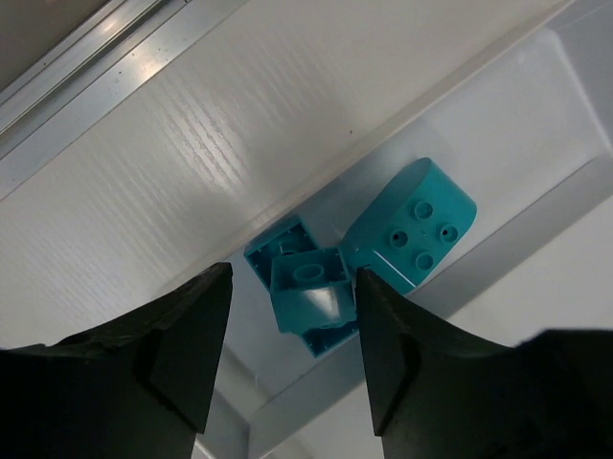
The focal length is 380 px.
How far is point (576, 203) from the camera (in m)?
0.208
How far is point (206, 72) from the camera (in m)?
0.179
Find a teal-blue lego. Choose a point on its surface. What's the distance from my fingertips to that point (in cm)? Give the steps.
Where the fingertips would meet: at (291, 275), depth ~ 14.9 cm
Teal-blue lego: at (420, 215), depth ~ 16.3 cm
Ahead = object depth - fingertip depth = 16.3 - 14.9 = 1.4 cm
Right of the fingertips ~ 5.5 cm
Down from the fingertips ~ -2.4 cm
Total distance = sqrt(ahead**2 + right**2 + down**2) = sqrt(1.4**2 + 5.5**2 + (-2.4)**2) = 6.2 cm
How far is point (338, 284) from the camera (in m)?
0.159
